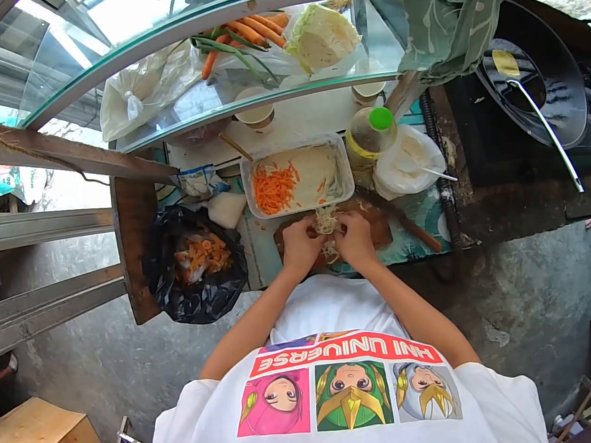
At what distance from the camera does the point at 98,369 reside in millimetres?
1496

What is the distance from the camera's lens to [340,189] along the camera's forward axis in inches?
23.50

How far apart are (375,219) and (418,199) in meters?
0.109

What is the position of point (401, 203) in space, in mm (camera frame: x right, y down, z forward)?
(220, -40, 578)

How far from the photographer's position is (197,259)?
0.584m

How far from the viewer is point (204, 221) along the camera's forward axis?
589 mm

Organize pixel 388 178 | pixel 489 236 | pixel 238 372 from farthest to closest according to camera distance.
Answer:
pixel 489 236 > pixel 388 178 > pixel 238 372

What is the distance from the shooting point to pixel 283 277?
464 millimetres

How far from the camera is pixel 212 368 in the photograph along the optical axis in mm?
351

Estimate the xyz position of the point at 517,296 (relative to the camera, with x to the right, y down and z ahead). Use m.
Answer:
(1.239, 0.385, 1.222)

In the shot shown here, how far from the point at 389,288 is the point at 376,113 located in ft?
0.842

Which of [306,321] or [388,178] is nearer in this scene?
[306,321]

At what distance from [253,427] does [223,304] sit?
1.150 ft

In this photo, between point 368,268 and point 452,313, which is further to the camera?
point 452,313

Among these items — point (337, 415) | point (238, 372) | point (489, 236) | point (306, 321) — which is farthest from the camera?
point (489, 236)

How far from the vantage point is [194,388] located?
298 millimetres

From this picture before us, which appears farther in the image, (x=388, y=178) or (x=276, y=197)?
(x=276, y=197)

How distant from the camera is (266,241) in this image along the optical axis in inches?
24.17

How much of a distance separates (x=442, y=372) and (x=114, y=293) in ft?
1.720

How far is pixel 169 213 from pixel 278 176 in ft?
0.750

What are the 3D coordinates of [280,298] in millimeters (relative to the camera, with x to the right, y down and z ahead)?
(-24, 122, 447)

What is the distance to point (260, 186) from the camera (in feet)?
1.904

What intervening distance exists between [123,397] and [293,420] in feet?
6.751
